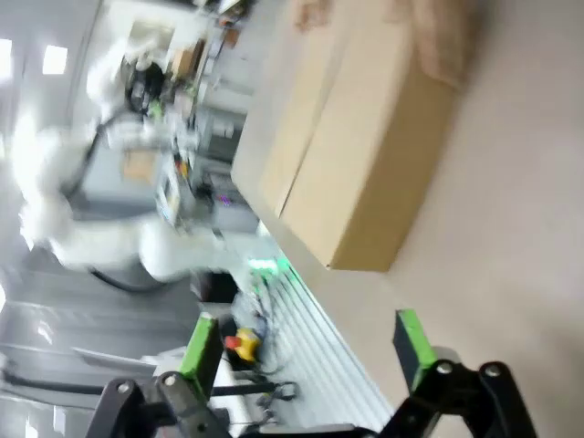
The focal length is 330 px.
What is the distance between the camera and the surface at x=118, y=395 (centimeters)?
8.2 cm

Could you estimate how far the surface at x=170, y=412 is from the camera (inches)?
3.4 in

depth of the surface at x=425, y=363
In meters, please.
0.099 m

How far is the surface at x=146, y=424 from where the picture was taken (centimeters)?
8.6 cm

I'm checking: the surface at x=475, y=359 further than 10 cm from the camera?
yes

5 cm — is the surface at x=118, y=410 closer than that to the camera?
no

